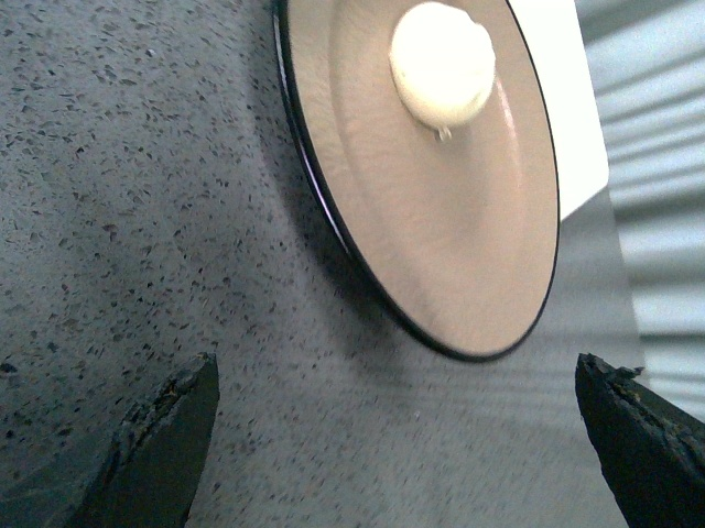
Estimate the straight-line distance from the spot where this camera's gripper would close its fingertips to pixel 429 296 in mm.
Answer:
83

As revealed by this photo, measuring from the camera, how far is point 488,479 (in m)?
0.273

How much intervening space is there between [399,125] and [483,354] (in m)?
0.113

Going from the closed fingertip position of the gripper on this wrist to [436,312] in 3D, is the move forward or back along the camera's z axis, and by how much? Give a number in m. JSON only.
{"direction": "forward", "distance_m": 0.074}

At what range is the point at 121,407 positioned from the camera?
130 mm

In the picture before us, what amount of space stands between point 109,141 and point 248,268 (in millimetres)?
62

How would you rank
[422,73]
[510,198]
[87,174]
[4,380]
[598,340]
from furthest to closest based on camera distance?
[598,340] > [510,198] > [422,73] > [87,174] > [4,380]

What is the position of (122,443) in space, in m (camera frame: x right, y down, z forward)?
(-0.036, 0.028, 0.069)

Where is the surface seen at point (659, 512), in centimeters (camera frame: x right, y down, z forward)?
(5.4, 4.3, 7.6)

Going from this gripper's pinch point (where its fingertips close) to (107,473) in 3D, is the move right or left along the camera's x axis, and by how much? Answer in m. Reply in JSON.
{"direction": "left", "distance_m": 0.044}

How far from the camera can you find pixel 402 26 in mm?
200

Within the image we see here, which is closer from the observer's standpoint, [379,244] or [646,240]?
[379,244]

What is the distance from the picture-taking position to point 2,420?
0.110 meters

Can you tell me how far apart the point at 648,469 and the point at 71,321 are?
5.60 inches

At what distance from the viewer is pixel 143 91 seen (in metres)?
0.147

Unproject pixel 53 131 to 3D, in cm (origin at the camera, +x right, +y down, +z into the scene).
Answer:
(-8.7, -4.0, 12.6)

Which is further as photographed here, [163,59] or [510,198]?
[510,198]

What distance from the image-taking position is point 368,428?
0.202m

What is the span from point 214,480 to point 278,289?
0.071 meters

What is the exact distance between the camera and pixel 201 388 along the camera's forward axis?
8.9 centimetres

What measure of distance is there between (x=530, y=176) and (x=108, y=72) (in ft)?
0.776

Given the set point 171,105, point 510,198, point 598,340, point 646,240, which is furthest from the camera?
point 646,240

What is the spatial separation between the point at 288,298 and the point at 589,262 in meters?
0.428

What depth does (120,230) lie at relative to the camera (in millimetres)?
136

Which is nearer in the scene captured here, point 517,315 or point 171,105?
point 171,105

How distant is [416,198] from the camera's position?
21.3cm

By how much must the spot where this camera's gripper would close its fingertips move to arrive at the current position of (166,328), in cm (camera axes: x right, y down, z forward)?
(-6.8, -0.3, 4.2)
